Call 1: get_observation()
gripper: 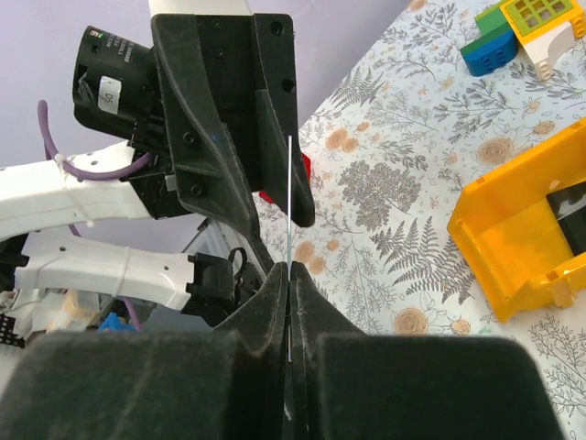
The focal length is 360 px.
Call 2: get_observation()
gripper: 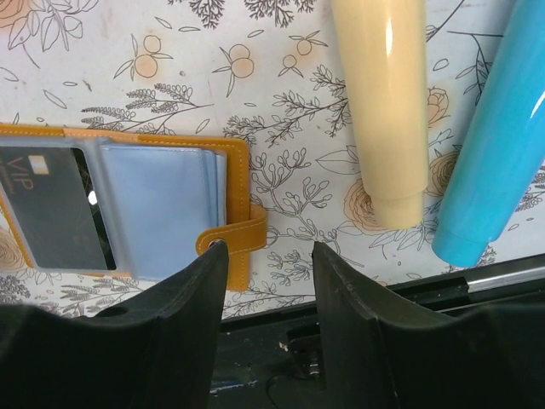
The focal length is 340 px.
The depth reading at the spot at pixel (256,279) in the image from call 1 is 62.5 cm.
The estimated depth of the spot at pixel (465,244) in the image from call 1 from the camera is 37.6 cm.
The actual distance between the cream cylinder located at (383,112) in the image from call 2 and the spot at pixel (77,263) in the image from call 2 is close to 20.8 cm.
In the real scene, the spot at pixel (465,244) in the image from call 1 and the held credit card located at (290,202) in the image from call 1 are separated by 28.0 cm, point to point.
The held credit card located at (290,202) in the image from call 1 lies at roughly 16.6 cm from the camera.
